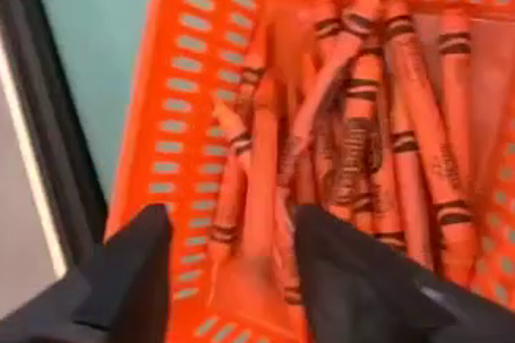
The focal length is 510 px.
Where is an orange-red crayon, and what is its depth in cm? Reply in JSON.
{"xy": [455, 222], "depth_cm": 17.3}
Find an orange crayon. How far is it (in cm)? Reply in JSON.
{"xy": [234, 128], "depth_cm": 21.4}
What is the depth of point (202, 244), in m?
0.230
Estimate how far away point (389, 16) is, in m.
0.194
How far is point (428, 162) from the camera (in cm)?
18.0
